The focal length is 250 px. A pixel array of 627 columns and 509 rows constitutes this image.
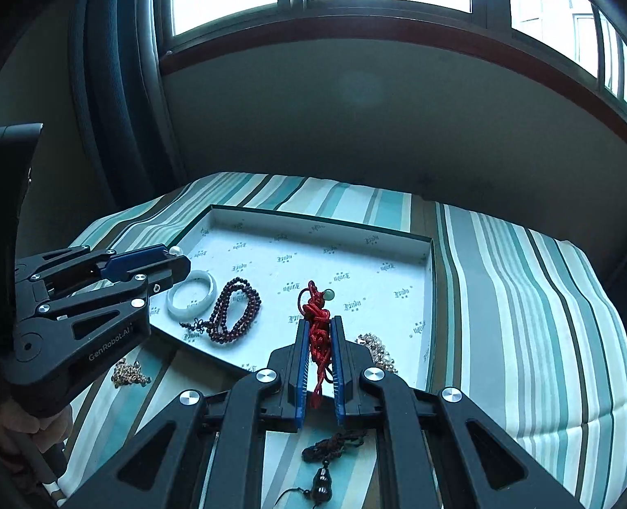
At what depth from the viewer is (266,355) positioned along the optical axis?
0.225 meters

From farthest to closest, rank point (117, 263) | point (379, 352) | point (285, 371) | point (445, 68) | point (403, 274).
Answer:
point (445, 68) > point (403, 274) > point (379, 352) > point (117, 263) > point (285, 371)

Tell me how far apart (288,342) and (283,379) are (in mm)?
166

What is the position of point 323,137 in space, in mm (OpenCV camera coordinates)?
(26, -339, 671)

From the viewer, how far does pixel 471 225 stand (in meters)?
0.391

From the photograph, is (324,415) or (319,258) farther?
(319,258)

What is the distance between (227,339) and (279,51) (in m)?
0.708

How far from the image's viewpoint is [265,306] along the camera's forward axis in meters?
0.268

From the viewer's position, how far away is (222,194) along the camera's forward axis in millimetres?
503

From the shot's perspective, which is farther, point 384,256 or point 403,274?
point 384,256

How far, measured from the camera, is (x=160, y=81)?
60.8 centimetres

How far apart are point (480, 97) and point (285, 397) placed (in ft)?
2.380

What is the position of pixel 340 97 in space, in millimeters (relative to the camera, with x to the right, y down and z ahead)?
(70, -423, 575)

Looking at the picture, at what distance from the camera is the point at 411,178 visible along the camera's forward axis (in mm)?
667

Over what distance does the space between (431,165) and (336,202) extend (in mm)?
394

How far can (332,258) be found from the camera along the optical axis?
1.045ft

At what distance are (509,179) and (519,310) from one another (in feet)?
1.729

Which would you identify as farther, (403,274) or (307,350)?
(403,274)

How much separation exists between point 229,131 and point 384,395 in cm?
86.5

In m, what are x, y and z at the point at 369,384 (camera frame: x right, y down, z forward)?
(0.018, 0.041, 0.070)

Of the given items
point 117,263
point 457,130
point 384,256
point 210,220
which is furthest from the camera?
point 457,130

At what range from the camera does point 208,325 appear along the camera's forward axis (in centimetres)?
23.5

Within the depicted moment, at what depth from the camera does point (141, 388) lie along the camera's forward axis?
19.1cm
